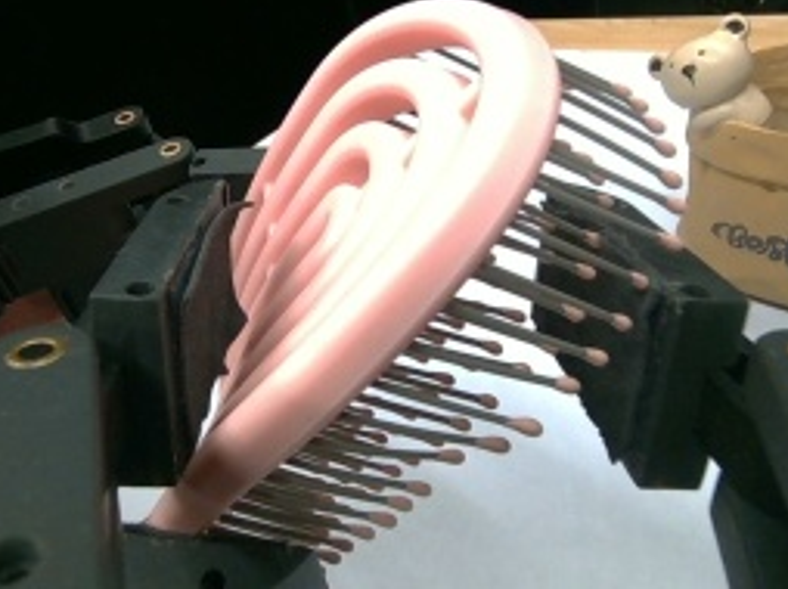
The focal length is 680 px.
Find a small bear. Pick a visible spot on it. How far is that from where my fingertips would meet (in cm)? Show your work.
Where the fingertips would meet: pixel (383, 255), depth ≈ 11.2 cm
Small bear: pixel (702, 69), depth ≈ 21.9 cm
Forward = object depth - fingertip depth = 21.9 - 11.2 = 10.7 cm
Right of the fingertips ≈ 11.3 cm
Down from the fingertips ≈ -5.5 cm
Distance = √(forward² + right² + down²) = √(10.7² + 11.3² + (-5.5)²) = 16.5 cm
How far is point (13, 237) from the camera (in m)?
0.136
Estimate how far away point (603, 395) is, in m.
0.082
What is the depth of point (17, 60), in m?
1.062
